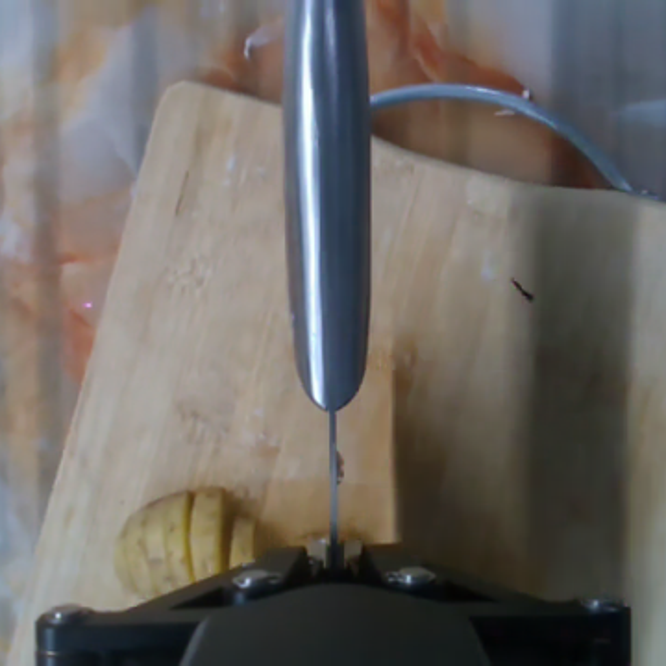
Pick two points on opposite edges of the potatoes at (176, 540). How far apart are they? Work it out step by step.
Physical size: about 4.9 cm
Endpoints: (113, 563), (243, 516)
Size in pixels = sqrt((243 - 113)^2 + (563 - 516)^2) = 138 px
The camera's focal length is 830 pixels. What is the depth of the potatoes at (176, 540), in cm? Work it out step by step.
Distance from the camera = focal length * physical size / size in pixels = 830 * 4.9 / 138 = 29.5 cm
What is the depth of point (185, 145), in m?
0.306
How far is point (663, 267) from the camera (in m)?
0.290
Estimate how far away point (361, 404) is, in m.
0.301
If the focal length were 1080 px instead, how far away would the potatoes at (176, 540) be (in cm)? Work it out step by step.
Distance from the camera = focal length * physical size / size in pixels = 1080 * 4.9 / 138 = 38.3 cm
